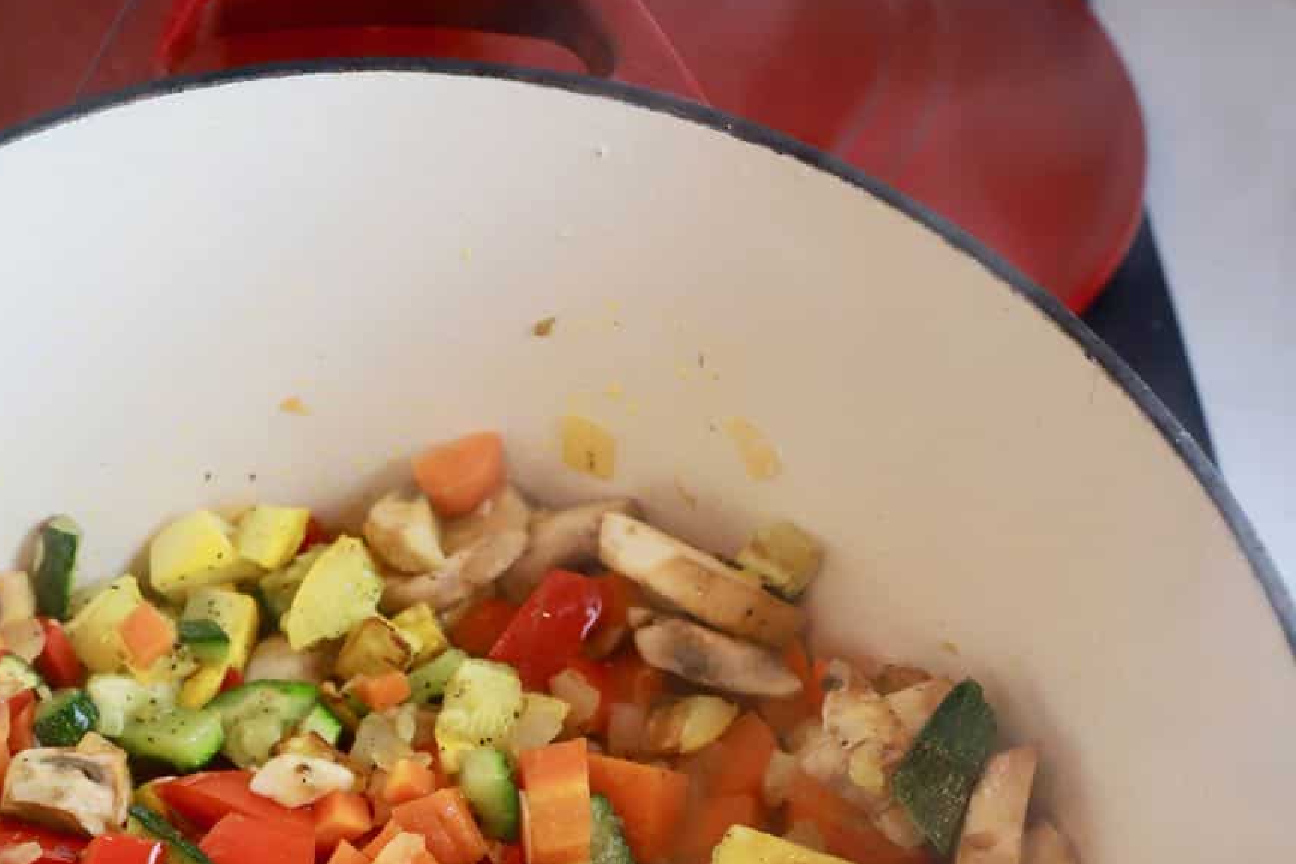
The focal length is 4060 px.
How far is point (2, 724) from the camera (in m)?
0.683
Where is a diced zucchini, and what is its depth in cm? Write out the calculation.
Pixel: (948, 766)
Edge pixels: (923, 840), (972, 679)
Apparent span = √((972 - 923)² + (840 - 679)²) = 168 px
Real span ≈ 2.8 cm
Depth = focal length × real span / apparent span = 4060 × 2.8 / 168 = 67.7 cm
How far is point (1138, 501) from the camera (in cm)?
62.3
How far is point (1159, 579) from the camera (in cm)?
62.2
